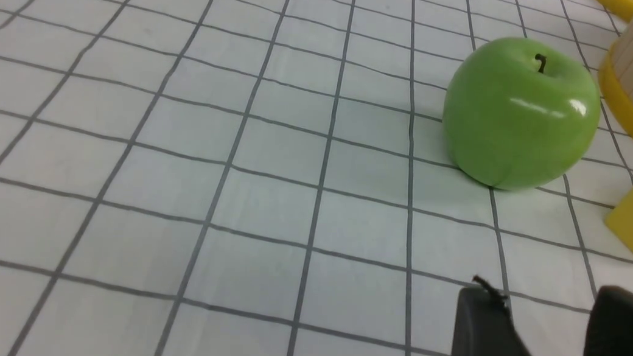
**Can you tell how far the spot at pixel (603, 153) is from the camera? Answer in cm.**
36.7 cm

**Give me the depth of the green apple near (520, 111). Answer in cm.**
27.0 cm

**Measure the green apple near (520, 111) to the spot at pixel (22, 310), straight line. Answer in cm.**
23.4 cm

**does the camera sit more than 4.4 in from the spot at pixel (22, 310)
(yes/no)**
yes

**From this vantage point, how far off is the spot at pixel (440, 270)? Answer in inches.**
10.4 in

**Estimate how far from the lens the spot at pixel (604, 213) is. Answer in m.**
0.323 m

